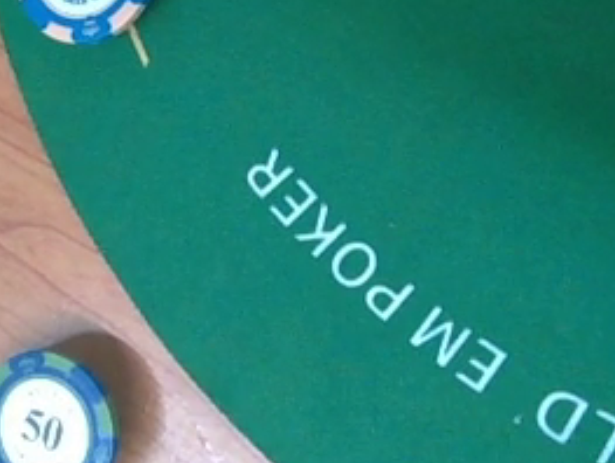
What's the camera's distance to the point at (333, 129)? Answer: 8.3 inches
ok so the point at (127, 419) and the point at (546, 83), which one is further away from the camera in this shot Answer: the point at (127, 419)
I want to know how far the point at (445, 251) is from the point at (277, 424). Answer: 2.2 inches
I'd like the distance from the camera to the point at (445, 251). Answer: 8.1 inches
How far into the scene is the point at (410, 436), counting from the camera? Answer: 8.2 inches
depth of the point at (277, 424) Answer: 8.5 inches
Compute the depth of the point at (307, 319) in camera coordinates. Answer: 8.4 inches
